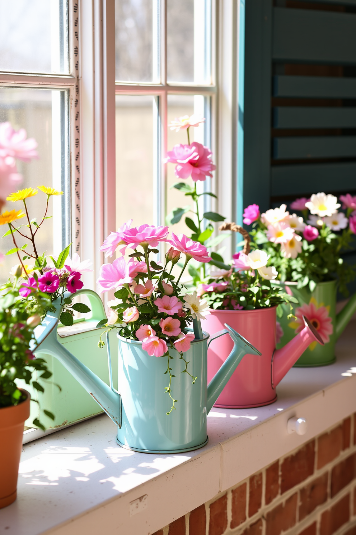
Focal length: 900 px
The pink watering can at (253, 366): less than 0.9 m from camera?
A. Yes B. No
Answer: B. No
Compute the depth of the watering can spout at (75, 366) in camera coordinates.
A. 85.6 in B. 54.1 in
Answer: B. 54.1 in
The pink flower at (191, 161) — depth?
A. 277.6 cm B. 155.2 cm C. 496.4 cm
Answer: B. 155.2 cm
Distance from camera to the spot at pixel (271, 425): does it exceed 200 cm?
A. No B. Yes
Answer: A. No
